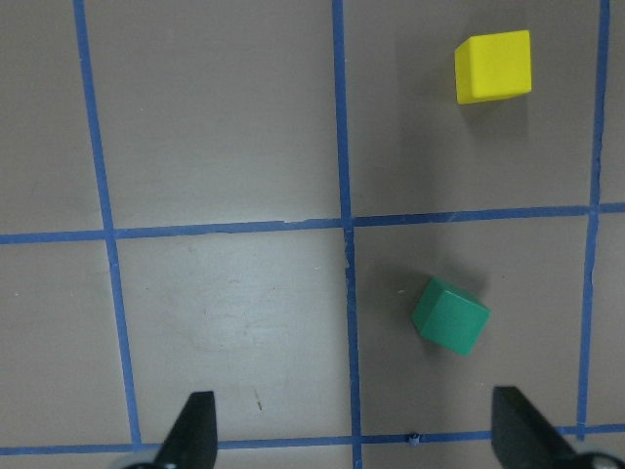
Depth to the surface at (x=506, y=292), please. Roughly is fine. About 18 inches.
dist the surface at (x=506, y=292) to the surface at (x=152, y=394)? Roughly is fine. About 15 inches.
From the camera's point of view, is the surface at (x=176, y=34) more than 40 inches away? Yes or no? No.
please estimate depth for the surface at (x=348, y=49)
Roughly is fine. About 17 inches.
